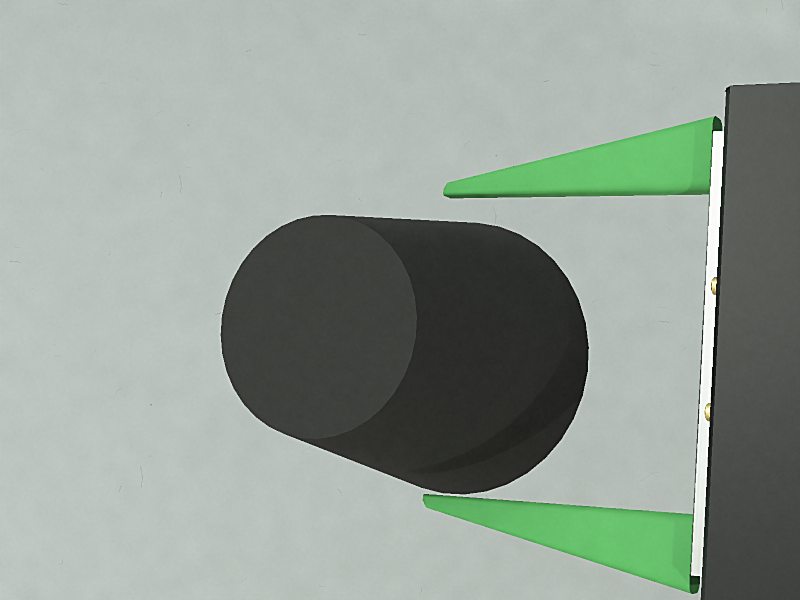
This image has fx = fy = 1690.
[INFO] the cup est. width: 8.0 centimetres.
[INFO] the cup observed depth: 45.4 centimetres.
